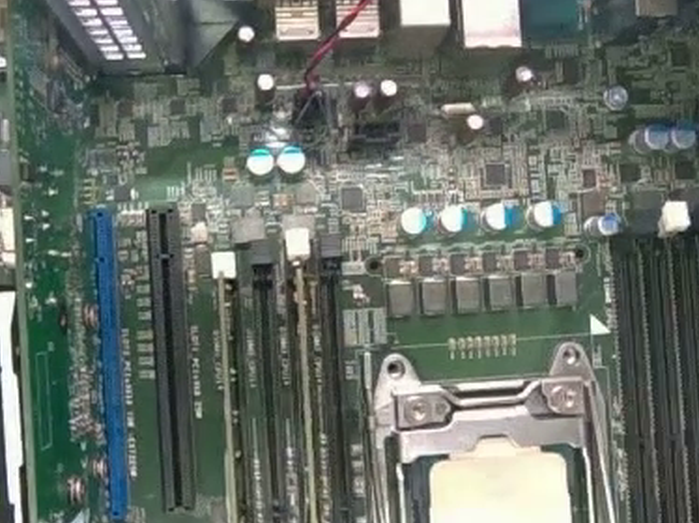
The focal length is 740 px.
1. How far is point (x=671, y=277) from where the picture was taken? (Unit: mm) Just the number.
239
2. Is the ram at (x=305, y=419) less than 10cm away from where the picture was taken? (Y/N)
N
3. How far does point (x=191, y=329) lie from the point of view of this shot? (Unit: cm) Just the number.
22.3
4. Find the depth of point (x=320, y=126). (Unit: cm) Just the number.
23.1
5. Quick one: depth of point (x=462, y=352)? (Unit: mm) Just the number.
231
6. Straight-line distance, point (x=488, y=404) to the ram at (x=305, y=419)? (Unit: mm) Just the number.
56
